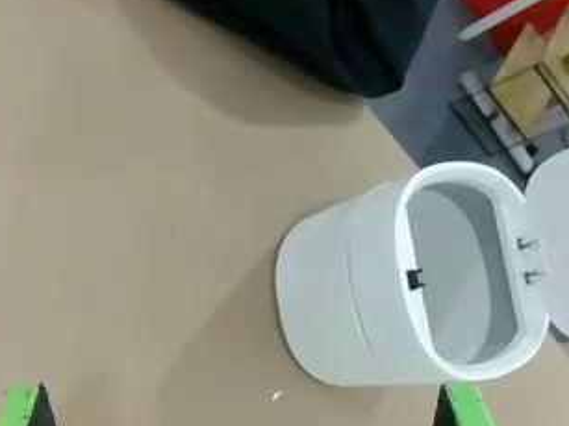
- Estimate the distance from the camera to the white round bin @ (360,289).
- 39.1 centimetres
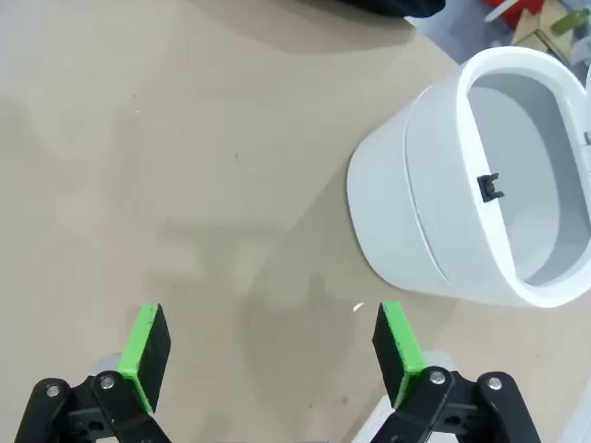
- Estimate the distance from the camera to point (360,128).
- 27.8 centimetres
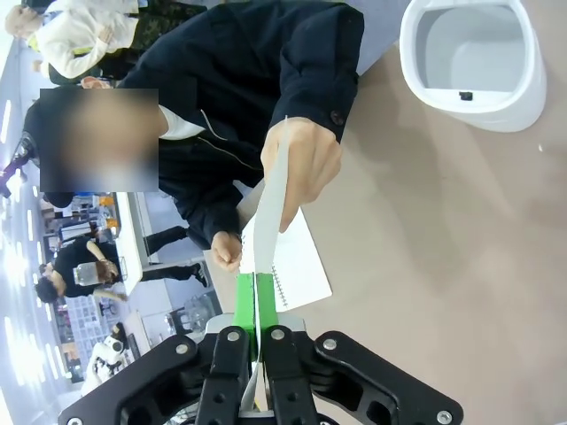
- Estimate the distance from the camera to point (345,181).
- 51.8 centimetres
